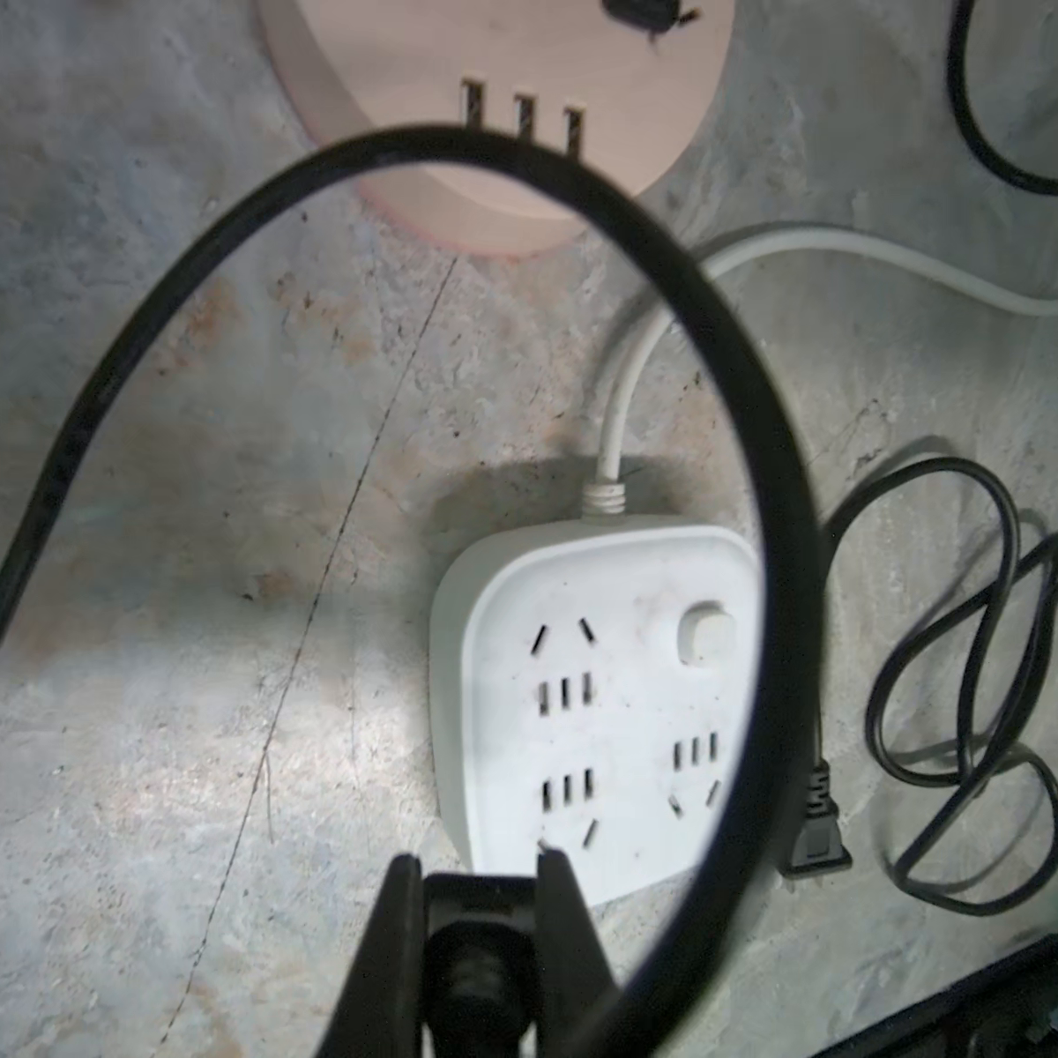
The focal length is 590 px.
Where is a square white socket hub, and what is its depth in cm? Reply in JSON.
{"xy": [592, 622], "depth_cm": 15.2}
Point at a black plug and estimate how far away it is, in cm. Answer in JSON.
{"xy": [815, 857], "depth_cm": 21.5}
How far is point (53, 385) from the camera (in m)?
0.13
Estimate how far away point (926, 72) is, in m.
0.21
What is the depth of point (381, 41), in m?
0.12
